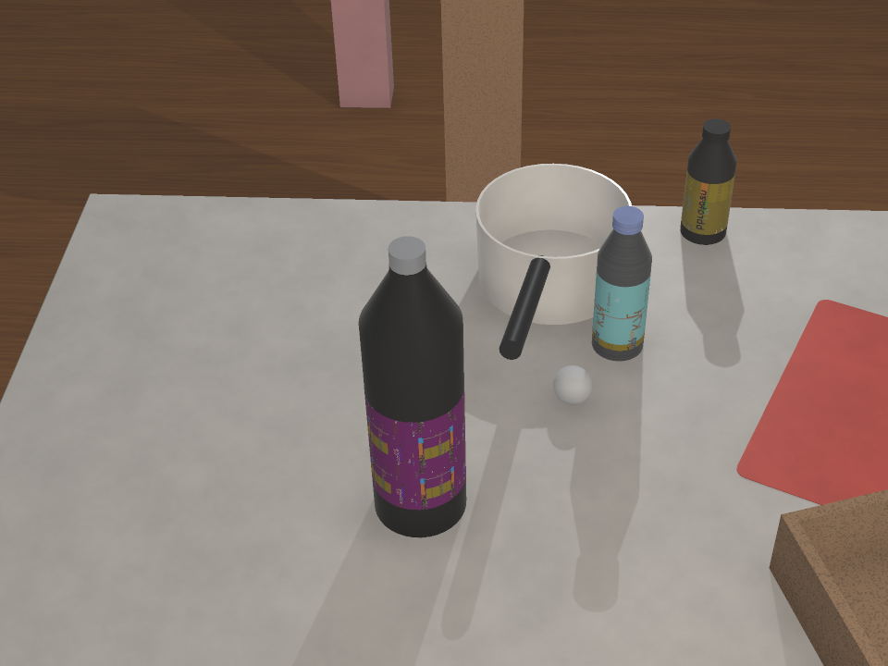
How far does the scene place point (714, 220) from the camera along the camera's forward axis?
155.0cm

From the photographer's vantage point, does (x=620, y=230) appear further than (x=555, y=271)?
No

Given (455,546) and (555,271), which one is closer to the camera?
(455,546)

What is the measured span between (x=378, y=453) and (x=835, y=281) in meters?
0.609

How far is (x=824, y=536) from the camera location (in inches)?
47.20

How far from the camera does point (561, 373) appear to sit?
1.372 metres

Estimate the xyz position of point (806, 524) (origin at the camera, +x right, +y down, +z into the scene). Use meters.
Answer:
(0.314, 0.167, 1.179)

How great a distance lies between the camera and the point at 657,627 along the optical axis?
118.5 centimetres

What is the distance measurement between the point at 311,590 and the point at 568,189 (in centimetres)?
57.8

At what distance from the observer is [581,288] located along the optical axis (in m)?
1.446

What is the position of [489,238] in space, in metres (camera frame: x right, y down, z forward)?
(0.049, -0.101, 1.443)

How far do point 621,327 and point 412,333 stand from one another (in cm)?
36.4

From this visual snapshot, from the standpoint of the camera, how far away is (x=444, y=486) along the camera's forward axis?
1.227 meters

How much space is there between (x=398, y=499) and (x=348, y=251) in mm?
431

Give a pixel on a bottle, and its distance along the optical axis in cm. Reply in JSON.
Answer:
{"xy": [414, 396], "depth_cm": 113.9}

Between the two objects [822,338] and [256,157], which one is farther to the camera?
[256,157]

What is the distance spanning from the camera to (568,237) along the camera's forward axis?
1.584 metres

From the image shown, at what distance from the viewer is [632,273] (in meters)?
1.353
